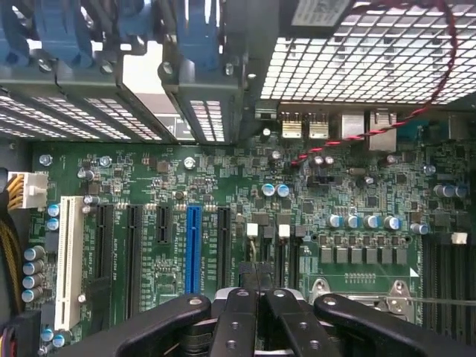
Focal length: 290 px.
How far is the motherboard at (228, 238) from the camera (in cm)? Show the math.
Physical span ≈ 29.9 cm
Edges: (31, 245), (461, 230)
Apparent span = sqrt((461 - 31)^2 + (245 - 230)^2) = 430 px
Distance = focal length * physical span / apparent span = 290 * 29.9 / 430 = 20.2 cm
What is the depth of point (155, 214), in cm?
20.4
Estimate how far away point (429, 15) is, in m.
0.088
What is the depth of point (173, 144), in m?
0.206
